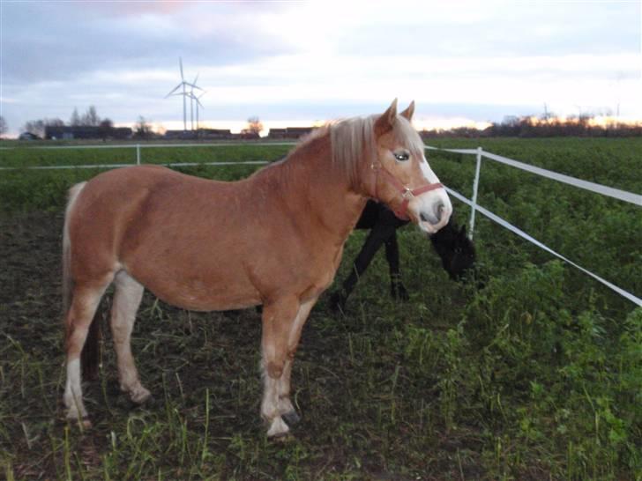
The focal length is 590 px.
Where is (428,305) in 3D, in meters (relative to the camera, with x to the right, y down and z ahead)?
(1.05, 0.63, 5.78)

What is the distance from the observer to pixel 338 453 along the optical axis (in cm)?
330

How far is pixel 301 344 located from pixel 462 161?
55.1 feet

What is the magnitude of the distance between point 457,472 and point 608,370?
1412 millimetres

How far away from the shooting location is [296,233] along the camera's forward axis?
11.1 ft

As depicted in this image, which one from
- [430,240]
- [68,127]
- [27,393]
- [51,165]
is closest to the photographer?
[27,393]

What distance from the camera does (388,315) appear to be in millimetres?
5398

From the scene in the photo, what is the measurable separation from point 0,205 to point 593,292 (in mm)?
10159

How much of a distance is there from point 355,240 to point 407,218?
4.69m

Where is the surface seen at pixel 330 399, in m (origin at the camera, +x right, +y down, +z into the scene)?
(0.06, 1.06, 3.96)

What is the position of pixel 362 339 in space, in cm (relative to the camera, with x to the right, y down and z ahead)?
(33, 81, 482)

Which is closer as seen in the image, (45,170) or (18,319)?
(18,319)

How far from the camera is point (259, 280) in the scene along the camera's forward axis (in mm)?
3330

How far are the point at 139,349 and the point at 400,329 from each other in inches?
86.3

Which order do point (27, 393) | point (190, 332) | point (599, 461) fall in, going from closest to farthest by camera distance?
1. point (599, 461)
2. point (27, 393)
3. point (190, 332)

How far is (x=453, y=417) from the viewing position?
3.72m

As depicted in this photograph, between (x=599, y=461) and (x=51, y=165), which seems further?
(x=51, y=165)

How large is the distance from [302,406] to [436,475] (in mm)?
1088

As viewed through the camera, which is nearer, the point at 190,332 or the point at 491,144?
the point at 190,332

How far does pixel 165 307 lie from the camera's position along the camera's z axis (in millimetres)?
5617

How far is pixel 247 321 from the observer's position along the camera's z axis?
539cm

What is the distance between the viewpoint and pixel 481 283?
599cm

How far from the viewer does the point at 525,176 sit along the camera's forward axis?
13.9 metres
